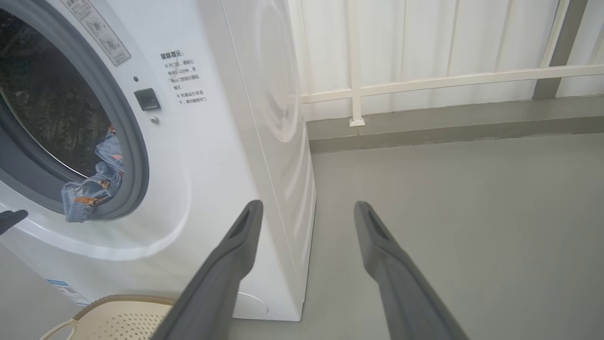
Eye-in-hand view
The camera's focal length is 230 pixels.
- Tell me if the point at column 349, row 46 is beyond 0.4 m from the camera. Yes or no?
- Yes.
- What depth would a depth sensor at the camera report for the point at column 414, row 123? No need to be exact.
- About 1.03 m.
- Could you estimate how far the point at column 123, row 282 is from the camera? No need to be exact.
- About 0.46 m.
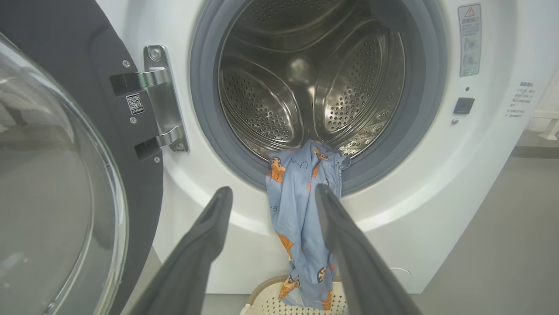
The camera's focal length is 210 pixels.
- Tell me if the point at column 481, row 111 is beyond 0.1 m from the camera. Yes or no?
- Yes.
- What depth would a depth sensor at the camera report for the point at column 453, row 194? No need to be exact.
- About 0.32 m.
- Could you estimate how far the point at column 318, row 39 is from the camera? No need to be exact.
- About 0.57 m.
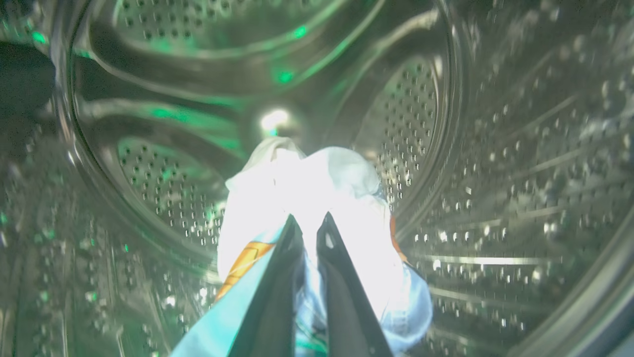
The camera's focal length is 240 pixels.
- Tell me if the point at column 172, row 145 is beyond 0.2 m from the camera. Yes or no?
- Yes.
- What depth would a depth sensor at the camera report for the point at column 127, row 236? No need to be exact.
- About 0.32 m.
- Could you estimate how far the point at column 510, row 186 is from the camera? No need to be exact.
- About 0.26 m.
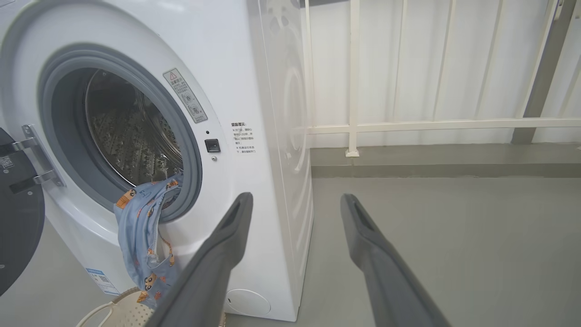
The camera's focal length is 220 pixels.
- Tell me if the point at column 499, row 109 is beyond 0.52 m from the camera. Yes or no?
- Yes.
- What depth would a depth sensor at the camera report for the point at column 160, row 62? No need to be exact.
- About 0.31 m.
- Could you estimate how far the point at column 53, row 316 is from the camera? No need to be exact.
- About 0.62 m.
